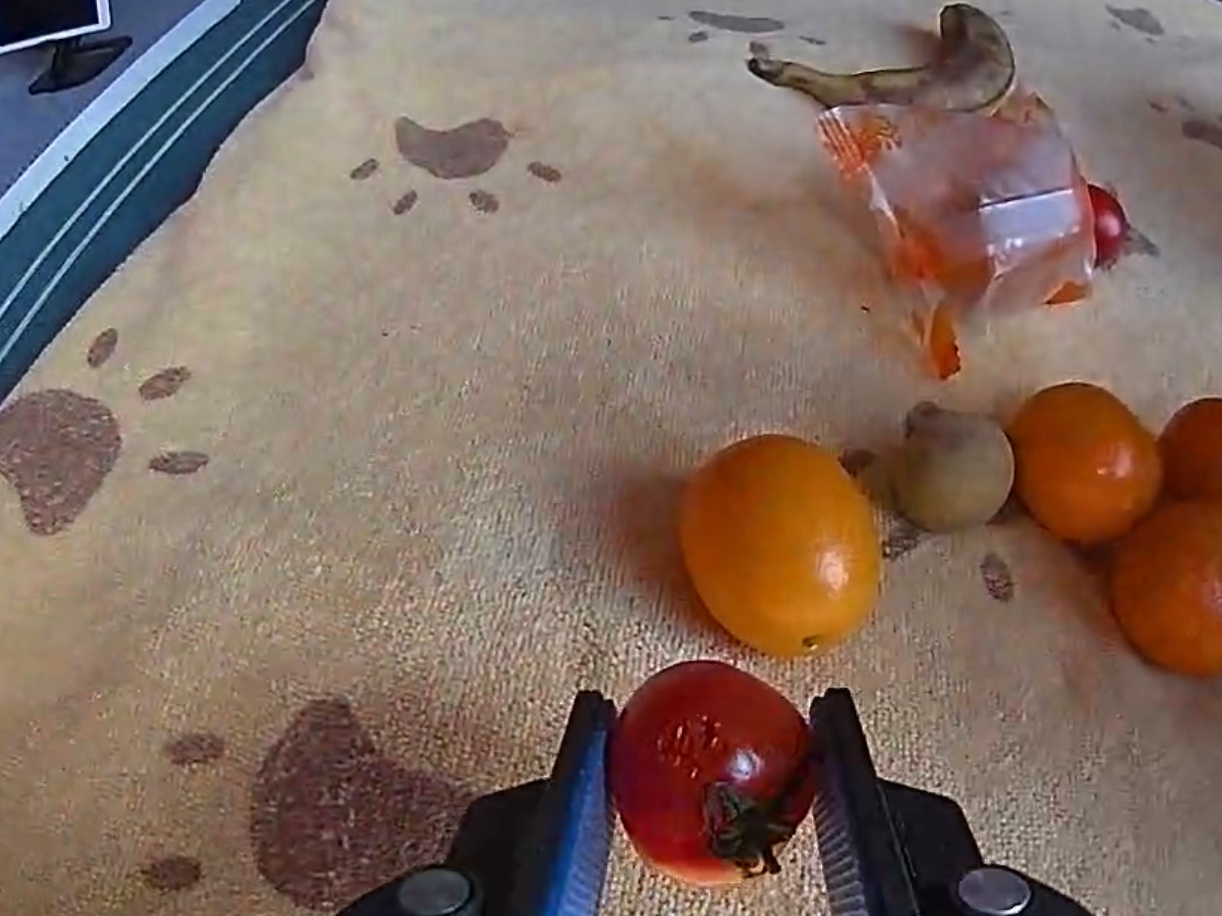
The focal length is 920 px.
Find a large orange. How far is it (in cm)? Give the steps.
Position in the image: (778, 545)
Edge pixels: (741, 439), (822, 649)
Size in the image = √((822 − 741)² + (649 − 439)²) = 225 px
Physical size ≈ 4.4 cm
Distance from the camera = focal length × physical size ÷ size in the image = 920 × 4.4 ÷ 225 = 18.0 cm
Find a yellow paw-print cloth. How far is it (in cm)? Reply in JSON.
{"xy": [364, 425], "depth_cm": 21.1}
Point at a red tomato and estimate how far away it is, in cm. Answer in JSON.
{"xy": [707, 783], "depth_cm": 11.0}
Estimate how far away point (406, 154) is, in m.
0.28
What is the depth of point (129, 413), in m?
0.20
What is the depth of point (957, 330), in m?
0.26
